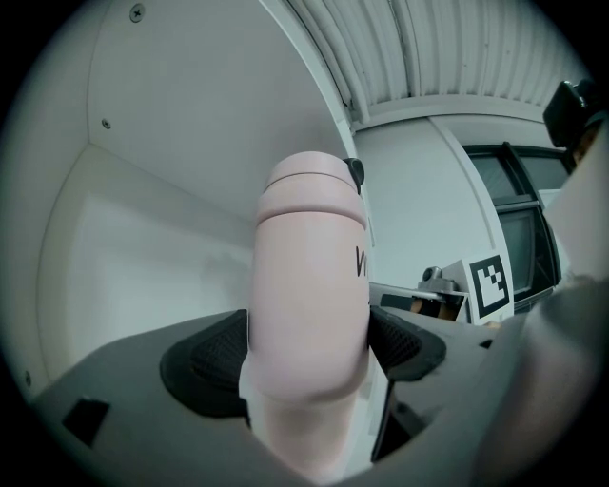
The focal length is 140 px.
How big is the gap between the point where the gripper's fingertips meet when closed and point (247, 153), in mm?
163

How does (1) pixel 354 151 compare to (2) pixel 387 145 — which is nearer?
(1) pixel 354 151

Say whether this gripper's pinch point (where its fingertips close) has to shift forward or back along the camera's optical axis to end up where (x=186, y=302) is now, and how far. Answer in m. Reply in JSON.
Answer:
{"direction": "forward", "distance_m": 0.058}

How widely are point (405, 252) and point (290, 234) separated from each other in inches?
32.98

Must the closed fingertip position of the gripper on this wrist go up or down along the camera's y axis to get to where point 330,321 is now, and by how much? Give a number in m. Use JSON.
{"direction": "up", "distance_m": 0.018}

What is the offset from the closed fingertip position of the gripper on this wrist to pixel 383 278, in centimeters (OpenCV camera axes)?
(40.9, 15.0, 60.8)

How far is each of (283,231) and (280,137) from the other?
105 millimetres

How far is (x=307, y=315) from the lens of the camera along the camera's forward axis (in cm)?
5.7

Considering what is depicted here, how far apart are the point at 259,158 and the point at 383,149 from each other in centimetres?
117.2

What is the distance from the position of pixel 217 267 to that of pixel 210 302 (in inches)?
2.39

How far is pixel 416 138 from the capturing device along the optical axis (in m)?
0.805

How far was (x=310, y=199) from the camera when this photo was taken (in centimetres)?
6.9

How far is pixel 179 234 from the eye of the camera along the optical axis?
173mm

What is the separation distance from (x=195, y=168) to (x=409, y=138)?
136.3 cm

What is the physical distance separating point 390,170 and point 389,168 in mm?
18

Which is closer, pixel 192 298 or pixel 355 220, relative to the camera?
pixel 355 220

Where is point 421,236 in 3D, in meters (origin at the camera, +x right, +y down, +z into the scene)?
(0.633, -0.025, 0.673)

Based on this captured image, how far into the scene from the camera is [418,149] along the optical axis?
2.569ft

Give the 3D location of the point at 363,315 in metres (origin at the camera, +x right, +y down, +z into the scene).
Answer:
(0.029, 0.038, 0.067)

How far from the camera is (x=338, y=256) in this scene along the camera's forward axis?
65 mm

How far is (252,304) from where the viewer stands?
0.232 feet

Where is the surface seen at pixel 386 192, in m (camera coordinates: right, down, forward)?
(0.515, -0.311, 0.828)

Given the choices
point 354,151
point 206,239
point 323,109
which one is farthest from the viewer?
point 354,151

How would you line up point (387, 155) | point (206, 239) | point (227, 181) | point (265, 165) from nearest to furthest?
point (265, 165)
point (227, 181)
point (206, 239)
point (387, 155)

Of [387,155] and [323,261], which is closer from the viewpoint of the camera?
[323,261]

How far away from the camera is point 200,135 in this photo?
0.102 m

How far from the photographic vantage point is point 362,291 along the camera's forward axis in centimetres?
6.9
